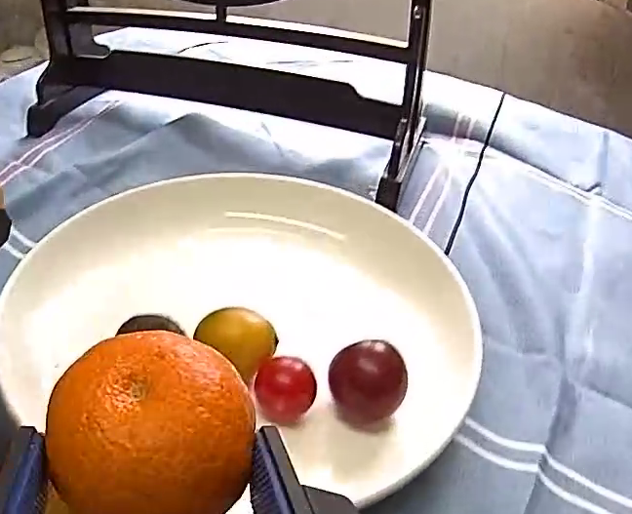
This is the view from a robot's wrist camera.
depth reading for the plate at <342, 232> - 388 millimetres
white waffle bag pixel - not in frame
